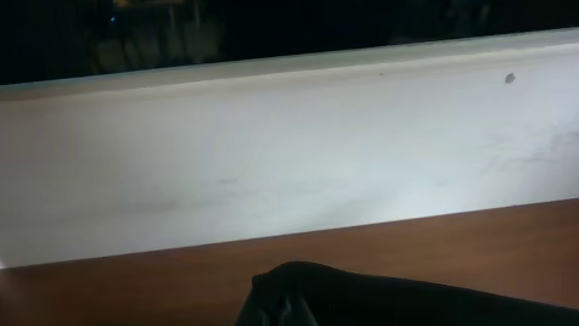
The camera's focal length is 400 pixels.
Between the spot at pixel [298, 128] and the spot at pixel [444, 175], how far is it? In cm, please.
34.0
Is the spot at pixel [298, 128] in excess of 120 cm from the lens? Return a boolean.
False
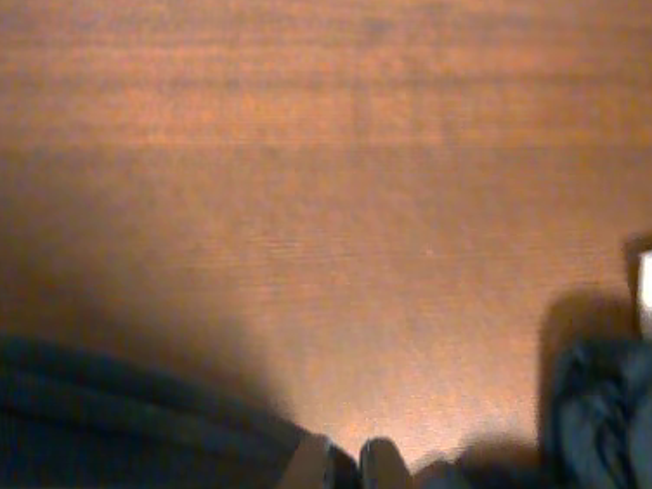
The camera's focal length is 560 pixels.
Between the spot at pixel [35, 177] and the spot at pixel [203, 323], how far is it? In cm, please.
12.5
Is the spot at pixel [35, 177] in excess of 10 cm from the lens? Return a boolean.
True
